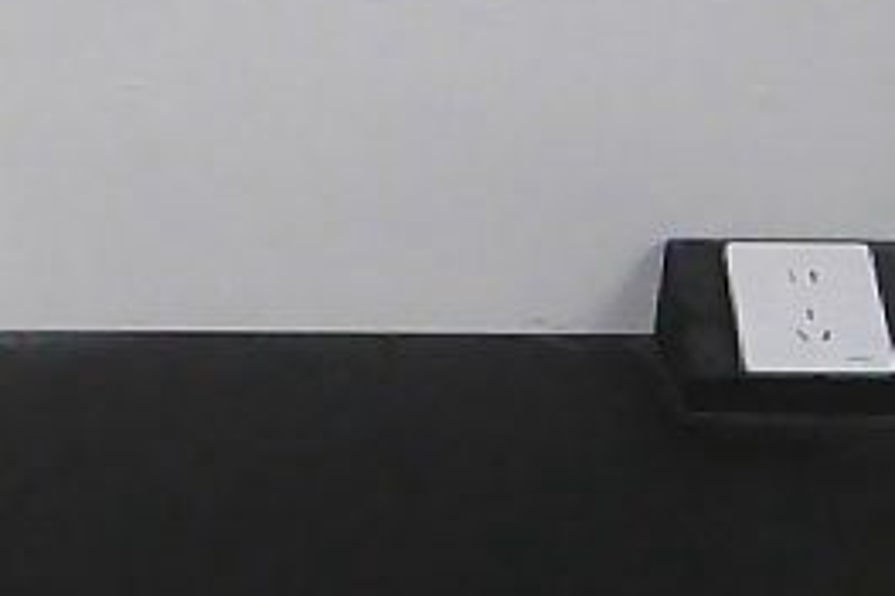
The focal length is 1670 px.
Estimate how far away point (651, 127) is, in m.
0.99
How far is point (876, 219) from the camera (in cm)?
102.0
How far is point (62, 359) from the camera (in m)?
1.04
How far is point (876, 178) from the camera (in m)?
1.01
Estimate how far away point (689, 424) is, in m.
0.97
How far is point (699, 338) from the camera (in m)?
0.97
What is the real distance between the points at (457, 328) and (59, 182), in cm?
26.4
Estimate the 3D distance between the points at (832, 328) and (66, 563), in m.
0.46
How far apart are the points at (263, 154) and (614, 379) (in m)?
0.25
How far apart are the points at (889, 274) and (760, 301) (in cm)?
8.6
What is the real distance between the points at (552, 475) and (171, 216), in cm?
27.9
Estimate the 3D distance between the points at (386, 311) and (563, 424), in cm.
13.9
